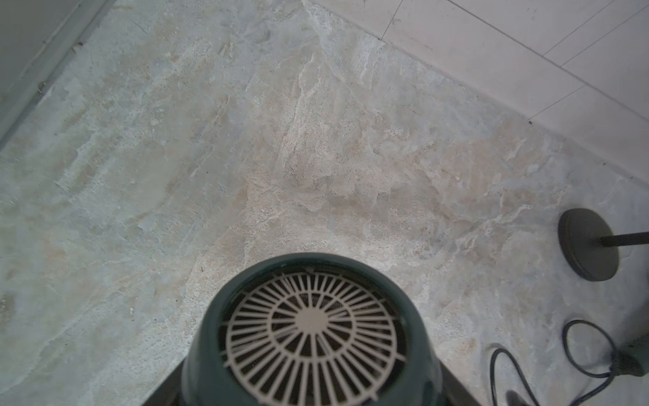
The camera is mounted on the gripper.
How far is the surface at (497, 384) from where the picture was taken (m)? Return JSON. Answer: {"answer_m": 0.300}
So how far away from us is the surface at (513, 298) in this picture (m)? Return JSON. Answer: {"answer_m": 0.339}
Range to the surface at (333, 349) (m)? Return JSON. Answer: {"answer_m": 0.067}
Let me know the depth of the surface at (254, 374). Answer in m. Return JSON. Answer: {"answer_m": 0.060}
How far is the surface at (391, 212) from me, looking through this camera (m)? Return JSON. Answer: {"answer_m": 0.315}
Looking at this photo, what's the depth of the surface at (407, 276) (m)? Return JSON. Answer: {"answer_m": 0.299}
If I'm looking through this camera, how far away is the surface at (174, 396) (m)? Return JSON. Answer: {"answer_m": 0.058}
